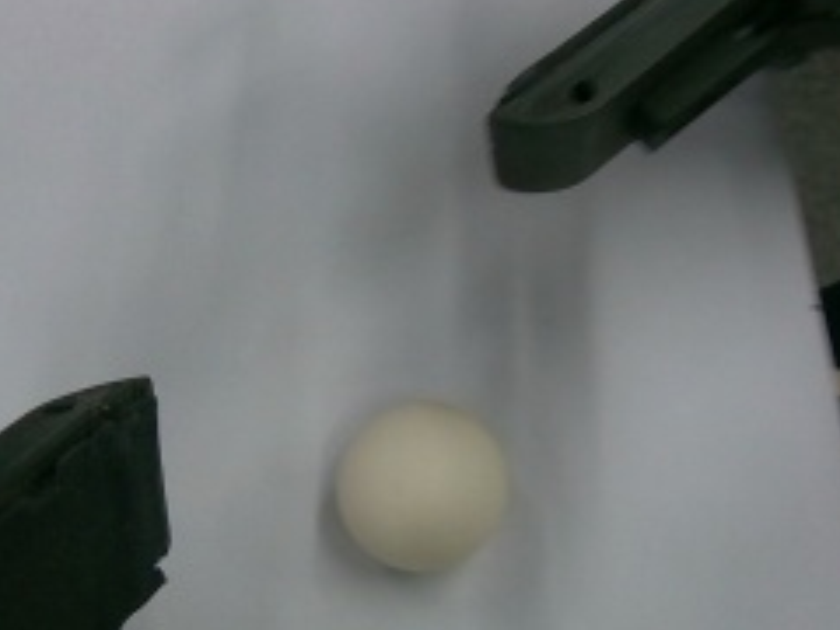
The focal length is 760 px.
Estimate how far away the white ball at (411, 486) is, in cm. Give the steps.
Physical size ≈ 3.9 cm
Edges: (337, 486), (505, 486)
Size in the image = 505 - 337 = 168 px
Depth = focal length * physical size / size in the image = 760 * 3.9 / 168 = 17.6 cm
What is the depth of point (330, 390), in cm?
21.2
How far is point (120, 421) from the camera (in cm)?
8.1
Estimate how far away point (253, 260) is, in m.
0.227
